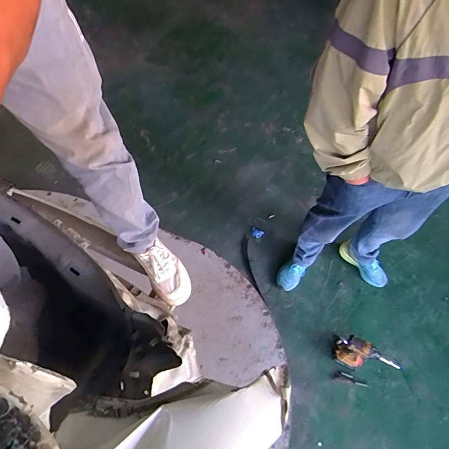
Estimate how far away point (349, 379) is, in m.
1.440
